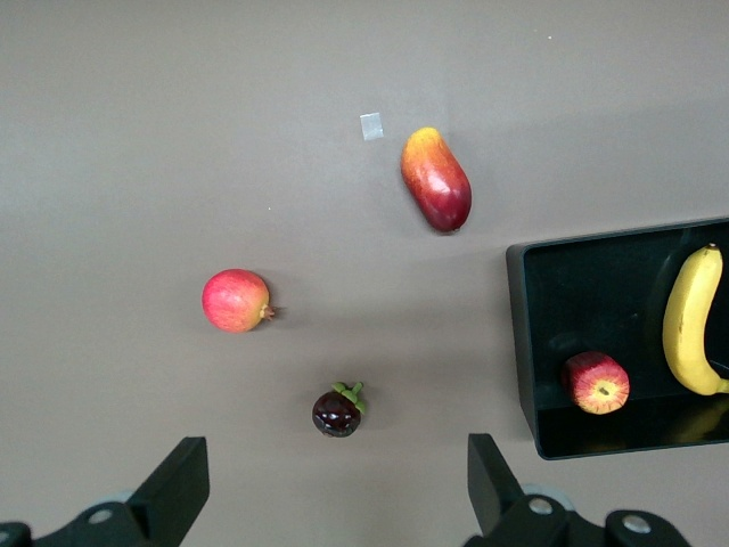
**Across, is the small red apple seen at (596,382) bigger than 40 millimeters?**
yes

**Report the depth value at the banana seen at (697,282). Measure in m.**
0.506 meters

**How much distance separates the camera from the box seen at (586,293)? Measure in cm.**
54.9 centimeters

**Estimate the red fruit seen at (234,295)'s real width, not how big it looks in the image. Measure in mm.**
76 millimeters

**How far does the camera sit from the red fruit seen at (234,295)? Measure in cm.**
51.1 centimeters

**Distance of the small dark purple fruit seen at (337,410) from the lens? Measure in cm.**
53.6 centimeters

